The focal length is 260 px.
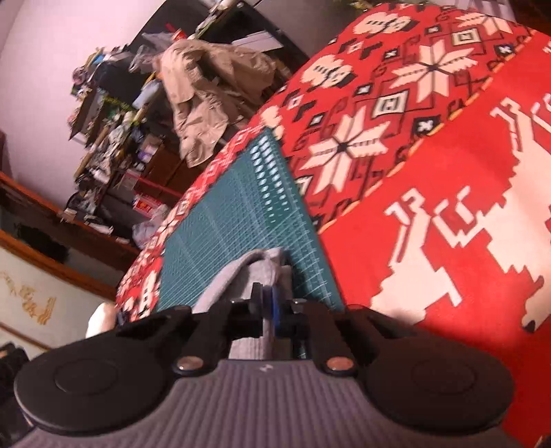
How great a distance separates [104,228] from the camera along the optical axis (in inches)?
81.56

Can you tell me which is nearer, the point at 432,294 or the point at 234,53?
the point at 432,294

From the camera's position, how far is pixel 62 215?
6.184ft

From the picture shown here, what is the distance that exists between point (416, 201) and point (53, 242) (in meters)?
3.78

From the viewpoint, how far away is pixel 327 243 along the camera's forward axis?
19.4 centimetres

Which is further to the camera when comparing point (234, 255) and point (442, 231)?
point (234, 255)

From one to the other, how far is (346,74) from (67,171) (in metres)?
2.92

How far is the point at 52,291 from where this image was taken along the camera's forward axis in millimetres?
1537

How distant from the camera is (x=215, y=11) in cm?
110.6

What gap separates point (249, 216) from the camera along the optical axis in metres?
0.29

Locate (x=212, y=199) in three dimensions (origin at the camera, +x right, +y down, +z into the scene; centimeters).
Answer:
(-8.7, -4.7, 39.8)

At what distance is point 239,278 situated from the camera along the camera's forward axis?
0.17 m

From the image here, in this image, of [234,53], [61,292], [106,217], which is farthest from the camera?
[106,217]

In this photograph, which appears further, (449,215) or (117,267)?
(117,267)

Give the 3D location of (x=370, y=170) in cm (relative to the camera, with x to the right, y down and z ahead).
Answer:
(8.2, -4.7, 19.0)

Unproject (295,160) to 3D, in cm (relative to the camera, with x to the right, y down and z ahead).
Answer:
(3.1, -7.5, 27.5)

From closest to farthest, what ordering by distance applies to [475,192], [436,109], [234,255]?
[475,192] → [436,109] → [234,255]

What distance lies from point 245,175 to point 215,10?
57.80 inches

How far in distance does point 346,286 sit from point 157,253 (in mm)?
446

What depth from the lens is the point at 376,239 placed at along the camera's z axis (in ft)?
0.53

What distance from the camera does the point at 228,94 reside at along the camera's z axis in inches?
38.05

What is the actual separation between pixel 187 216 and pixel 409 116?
38.3 cm

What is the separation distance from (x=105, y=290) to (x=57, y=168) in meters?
1.49
